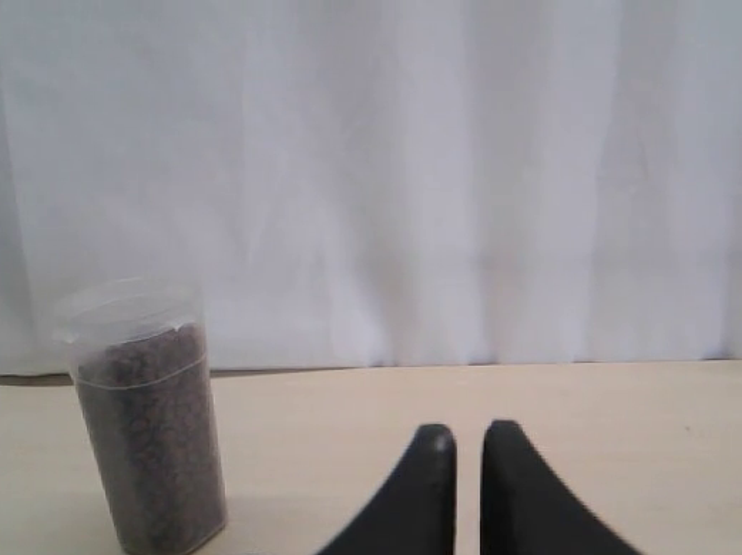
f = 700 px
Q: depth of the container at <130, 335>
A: That's 40.7 cm.
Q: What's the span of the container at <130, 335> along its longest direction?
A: 18.2 cm.
